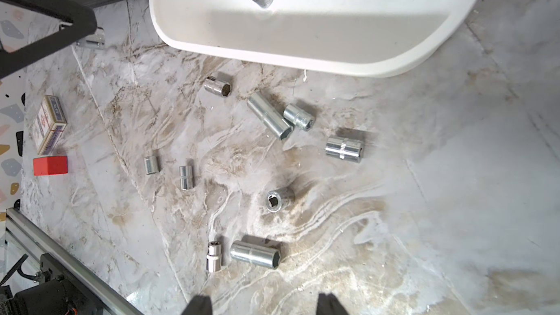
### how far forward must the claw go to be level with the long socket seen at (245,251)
12.9 centimetres

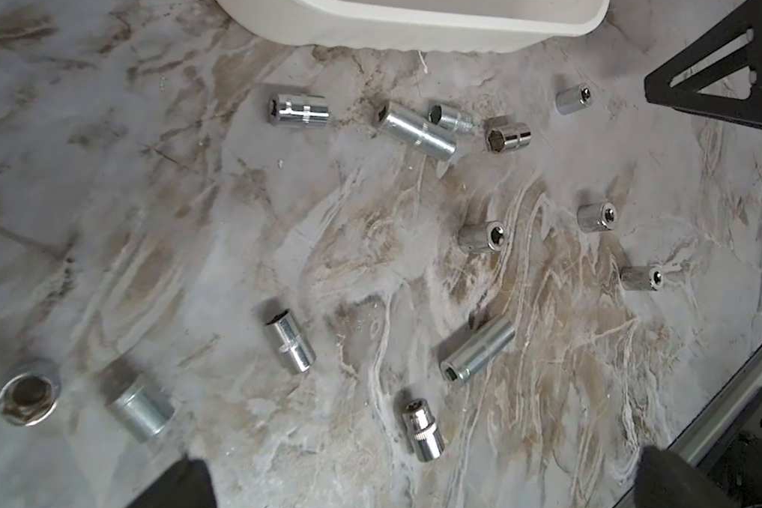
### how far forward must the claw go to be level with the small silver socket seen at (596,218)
25.1 centimetres

